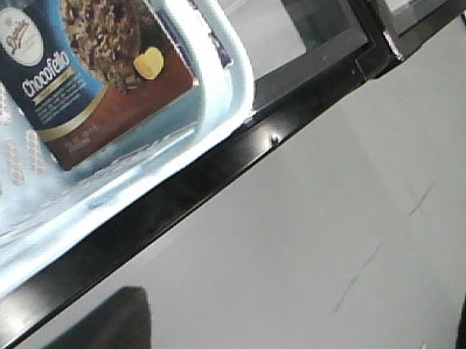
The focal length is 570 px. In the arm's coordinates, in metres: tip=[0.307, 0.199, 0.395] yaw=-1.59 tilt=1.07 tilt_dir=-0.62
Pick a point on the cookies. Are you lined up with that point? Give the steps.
Cookies: at (81, 43)
Going straight down, the gripper lands: left of the picture
Offset right in the picture ≈ 0.030 m
Offset up in the picture ≈ 0.210 m
Picture right, in the arm's axes = (cos(yaw), sin(yaw)) = (cos(-1.59), sin(-1.59)) = (-0.019, -1.000)
Picture up, in the arm's axes = (-sin(yaw), cos(yaw)) = (1.000, -0.019)
Move = offset right × picture right + offset up × picture up = 0.030 × (-0.019, -1.000) + 0.210 × (1.000, -0.019) = (0.209, -0.034) m
Goal = tip + move = (0.307, 0.199) + (0.209, -0.034) = (0.516, 0.165) m
Length of the move = √(0.209² + (-0.034)²) = 0.212 m
Lined up (within 0.02 m)? 0.212 ≥ 0.02, so no
